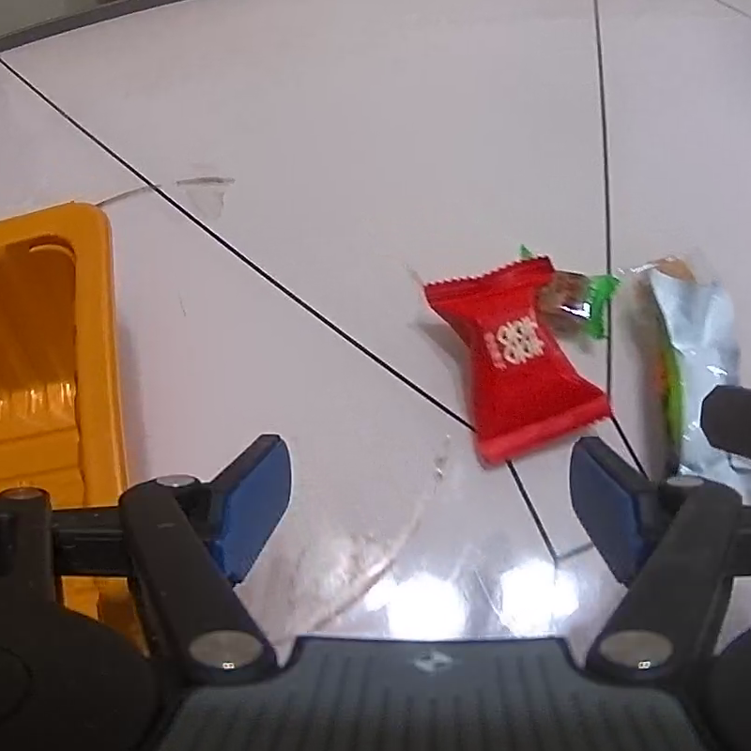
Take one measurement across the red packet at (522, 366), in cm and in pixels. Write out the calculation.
Actual span ≈ 6.7 cm
Endpoints: (490, 271), (549, 444)
Span in the image = √((549 - 490)² + (444 - 271)²) = 183 px
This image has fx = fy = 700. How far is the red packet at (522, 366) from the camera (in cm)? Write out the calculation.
Depth = focal length × actual span / span in the image = 700 × 6.7 / 183 = 25.6 cm
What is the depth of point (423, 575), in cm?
22.0
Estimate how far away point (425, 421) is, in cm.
25.5
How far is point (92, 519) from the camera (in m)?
0.090
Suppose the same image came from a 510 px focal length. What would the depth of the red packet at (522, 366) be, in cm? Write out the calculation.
Depth = focal length × actual span / span in the image = 510 × 6.7 / 183 = 18.7 cm
